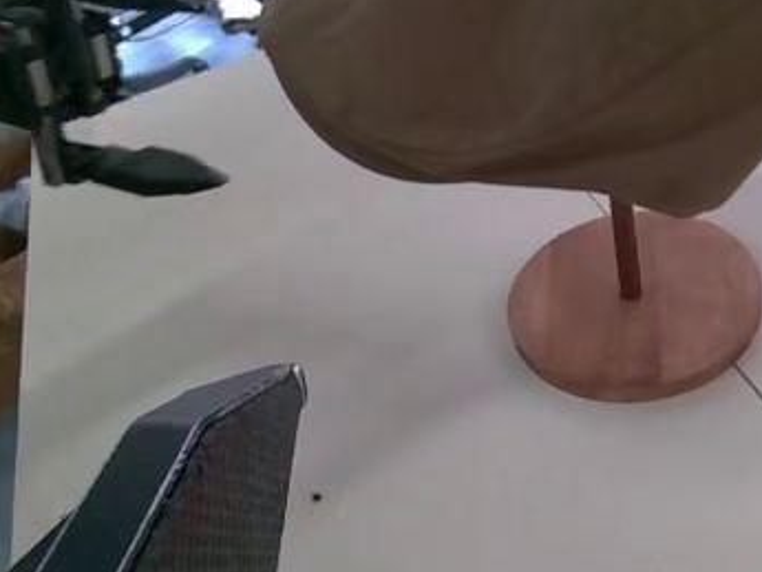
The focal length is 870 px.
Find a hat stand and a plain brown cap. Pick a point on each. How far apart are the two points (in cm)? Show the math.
Hat stand: pixel (635, 308), depth ≈ 48.2 cm
Plain brown cap: pixel (601, 1), depth ≈ 29.2 cm
Offset across the image ≈ 10.6 cm
Depth offset = 48.2 - 29.2 = 19.0 cm
Distance = √(offset across the image² + depth offset²) = √(10.6² + 19.0²) = 21.8 cm
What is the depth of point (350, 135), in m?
0.323
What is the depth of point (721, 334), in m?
0.456
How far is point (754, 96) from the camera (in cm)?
30.8
